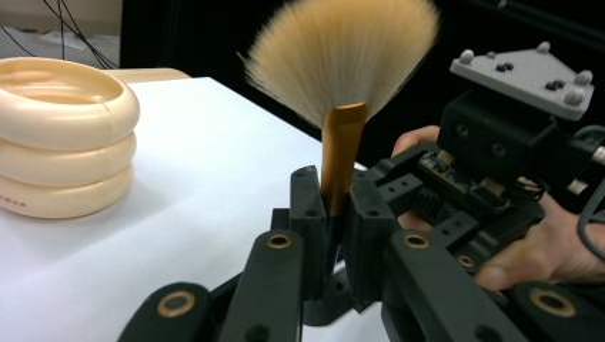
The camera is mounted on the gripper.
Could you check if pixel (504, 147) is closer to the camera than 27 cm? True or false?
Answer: True.
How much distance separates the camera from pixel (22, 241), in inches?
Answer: About 8.5 in.
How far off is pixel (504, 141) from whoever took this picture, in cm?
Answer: About 15.0 cm.
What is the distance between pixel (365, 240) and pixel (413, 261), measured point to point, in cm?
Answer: About 1.8 cm.
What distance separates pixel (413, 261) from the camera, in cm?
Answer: About 6.5 cm.
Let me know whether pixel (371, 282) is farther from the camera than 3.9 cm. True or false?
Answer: True.
